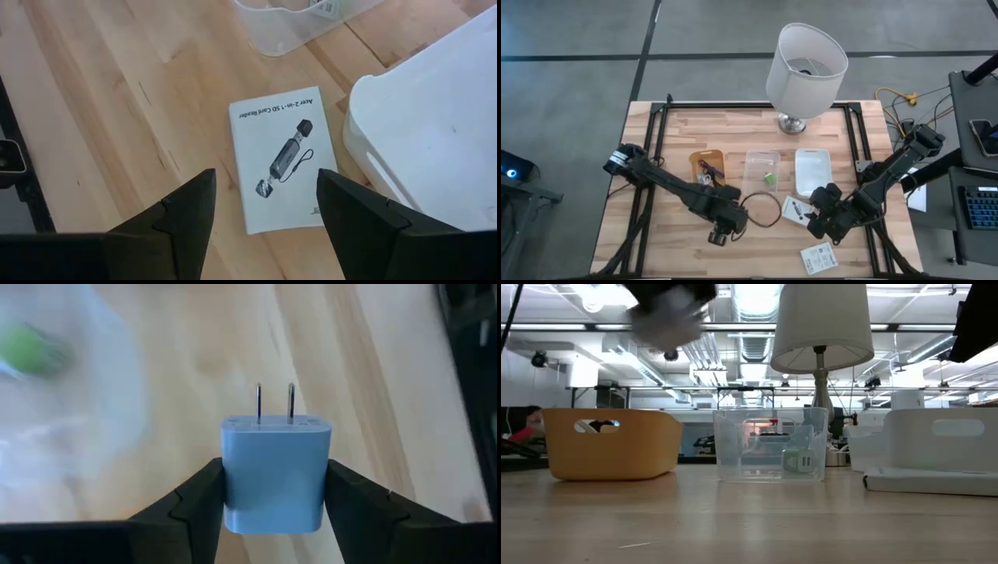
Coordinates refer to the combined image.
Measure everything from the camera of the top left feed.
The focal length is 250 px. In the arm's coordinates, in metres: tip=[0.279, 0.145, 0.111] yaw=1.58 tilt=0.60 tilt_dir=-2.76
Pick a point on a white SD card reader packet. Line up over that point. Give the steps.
White SD card reader packet: pixel (283, 158)
Spot straight below the gripper: (290, 187)
Error right in the image ≈ -0.005 m
Error up in the image ≈ 0.025 m
Image right, in the arm's axes = (cos(yaw), sin(yaw)) = (cos(1.58), sin(1.58)) = (-0.009, 1.000)
Image up, in the arm's axes = (-sin(yaw), cos(yaw)) = (-1.000, -0.009)
Move = error right · image right + error up · image up = -0.005 · (-0.009, 1.000) + 0.025 · (-1.000, -0.009) = (-0.025, -0.005) m
New position = tip + move = (0.279, 0.145) + (-0.025, -0.005) = (0.254, 0.140) m
Distance to move = √((-0.025)² + (-0.005)²) = 0.025 m
Already lined up (within 0.02 m)? 0.025 ≥ 0.02, so no
